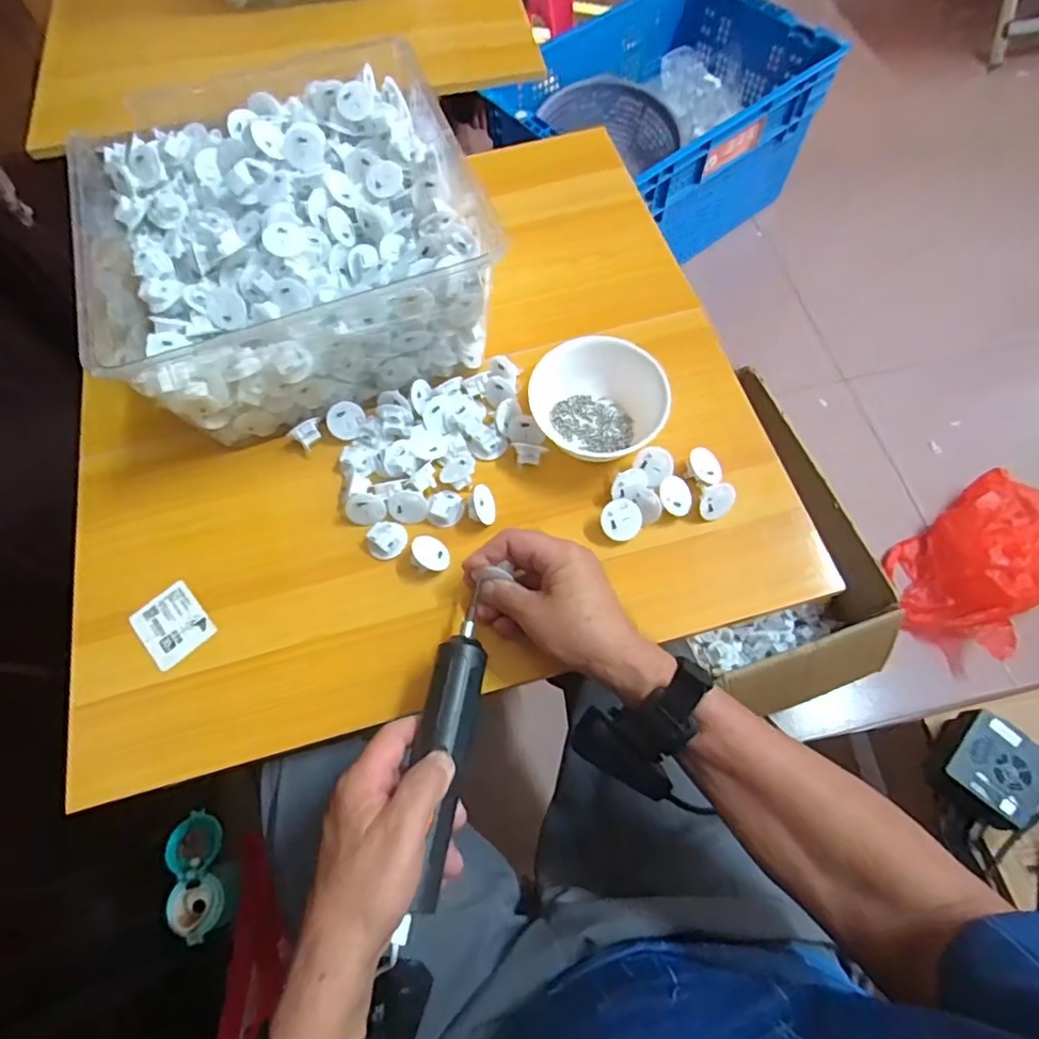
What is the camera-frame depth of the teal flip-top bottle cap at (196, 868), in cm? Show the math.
Opposite edges: (196, 810), (195, 945)
Actual span across the view ≈ 15.4 cm
Span in the image = sqrt((196 - 195)^2 + (945 - 810)^2) = 135 px
Focal length ≈ 610 px
Depth = focal length * actual span / span in the image = 610 * 15.4 / 135 = 69.6 cm
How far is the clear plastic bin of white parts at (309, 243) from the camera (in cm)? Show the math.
Opposite edges: (76, 311), (490, 206)
Actual span across the view ≈ 38.4 cm
Span in the image = sqrt((490 - 76)^2 + (311 - 206)^2) = 427 px
Depth = focal length * actual span / span in the image = 610 * 38.4 / 427 = 54.9 cm
